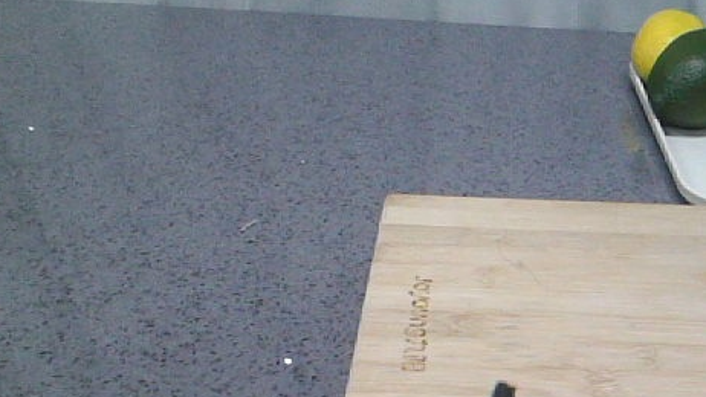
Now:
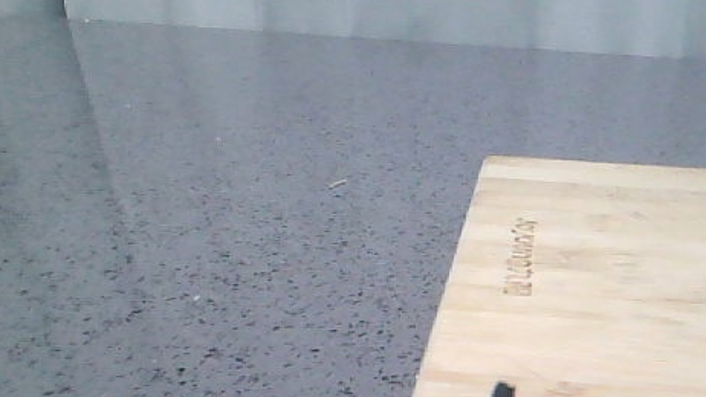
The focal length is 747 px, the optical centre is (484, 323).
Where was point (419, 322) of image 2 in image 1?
[331, 392]
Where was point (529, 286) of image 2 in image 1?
[423, 360]
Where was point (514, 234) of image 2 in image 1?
[411, 297]
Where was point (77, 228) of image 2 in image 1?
[5, 299]
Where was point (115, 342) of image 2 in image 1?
out of view
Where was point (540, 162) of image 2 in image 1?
[436, 201]
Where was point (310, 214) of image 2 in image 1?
[226, 267]
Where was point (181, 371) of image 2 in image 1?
out of view
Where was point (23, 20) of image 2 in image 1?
out of view
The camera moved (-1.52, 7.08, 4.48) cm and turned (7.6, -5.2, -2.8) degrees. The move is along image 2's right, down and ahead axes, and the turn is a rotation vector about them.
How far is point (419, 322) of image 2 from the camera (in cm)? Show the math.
Same point in image 1: (331, 392)
Lens distortion: small
Without the rotation = (331, 392) rotated by (-7.6, 5.2, 2.8) degrees = (393, 486)
Disparity in y = 486 - 322 = 164 px
Pixels from centre = 486 - 323 = 163 px
Depth = (focal length · move down - pixels from centre · move ahead) / disparity = (747 · 7.08 - 163 · 4.48) / 164 = (5288.76 - 730.24) / 164 = 4558.52 / 164 = 27.8 cm
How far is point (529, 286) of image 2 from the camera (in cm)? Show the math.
Same point in image 1: (423, 360)
Lens distortion: small
Without the rotation = (423, 360) rotated by (-7.6, 5.2, 2.8) degrees = (486, 459)
Disparity in y = 459 - 286 = 173 px
Pixels from centre = 459 - 323 = 136 px
Depth = (focal length · move down - pixels from centre · move ahead) / disparity = (747 · 7.08 - 136 · 4.48) / 173 = (5288.76 - 609.28) / 173 = 4679.48 / 173 = 27.0 cm
